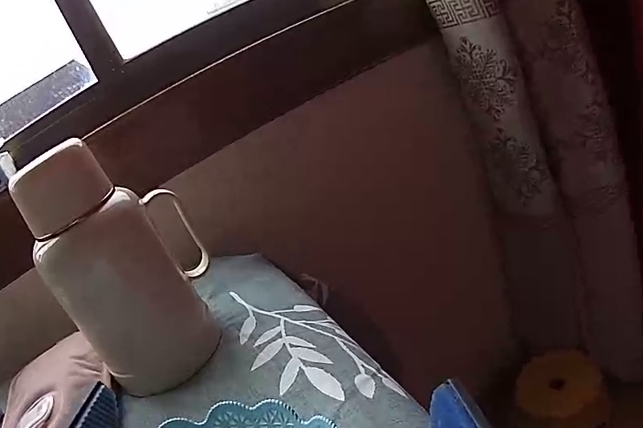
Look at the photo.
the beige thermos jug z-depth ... 41cm
